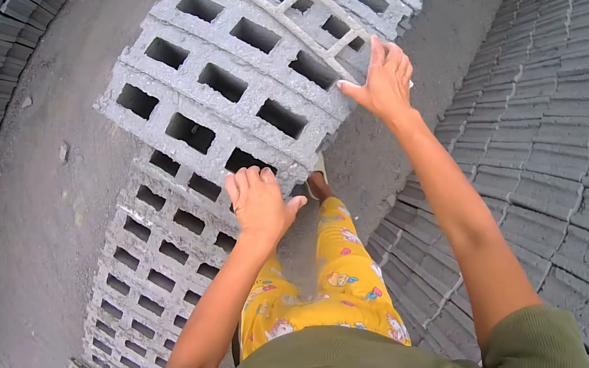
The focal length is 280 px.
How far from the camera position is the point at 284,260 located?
1.198 metres

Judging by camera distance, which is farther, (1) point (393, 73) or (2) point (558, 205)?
(2) point (558, 205)

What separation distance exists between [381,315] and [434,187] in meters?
0.216

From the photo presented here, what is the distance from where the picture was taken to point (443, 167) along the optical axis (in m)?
0.315

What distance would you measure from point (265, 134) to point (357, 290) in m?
0.329

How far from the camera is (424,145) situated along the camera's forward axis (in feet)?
1.097

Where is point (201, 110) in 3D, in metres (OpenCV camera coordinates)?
(-0.149, -0.119, 0.423)

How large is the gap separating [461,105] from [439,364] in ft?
4.043

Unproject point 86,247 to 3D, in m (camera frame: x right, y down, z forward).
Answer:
(-1.075, 0.289, 1.114)

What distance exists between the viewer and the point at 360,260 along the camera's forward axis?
0.569 m

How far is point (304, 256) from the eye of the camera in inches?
47.56

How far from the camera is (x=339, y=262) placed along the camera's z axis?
1.878 ft

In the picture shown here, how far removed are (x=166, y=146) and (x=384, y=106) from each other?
34.1 centimetres

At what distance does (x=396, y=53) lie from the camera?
0.375 m

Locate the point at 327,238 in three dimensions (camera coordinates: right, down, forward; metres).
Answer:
(0.077, 0.130, 0.654)

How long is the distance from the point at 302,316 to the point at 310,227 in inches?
32.26

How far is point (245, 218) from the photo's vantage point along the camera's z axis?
0.378 m

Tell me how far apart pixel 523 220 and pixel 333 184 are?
2.511ft

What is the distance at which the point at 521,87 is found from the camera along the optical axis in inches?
28.78
